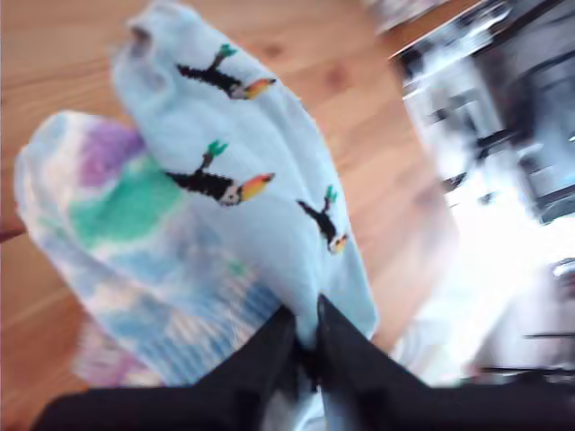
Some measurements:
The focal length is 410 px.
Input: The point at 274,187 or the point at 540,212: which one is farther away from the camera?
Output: the point at 540,212
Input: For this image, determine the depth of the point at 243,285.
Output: roughly 5.0 inches
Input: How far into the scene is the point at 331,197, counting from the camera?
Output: roughly 5.3 inches
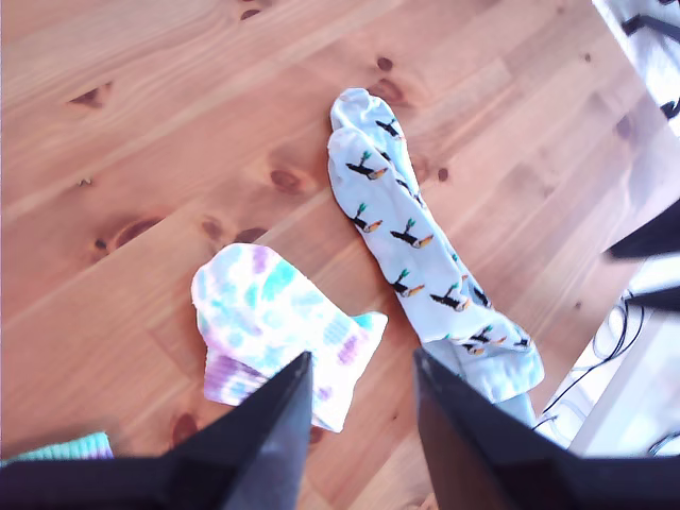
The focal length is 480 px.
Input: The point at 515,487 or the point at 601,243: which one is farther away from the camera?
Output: the point at 601,243
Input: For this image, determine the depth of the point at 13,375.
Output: roughly 10.5 inches
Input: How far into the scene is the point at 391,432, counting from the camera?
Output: roughly 14.1 inches
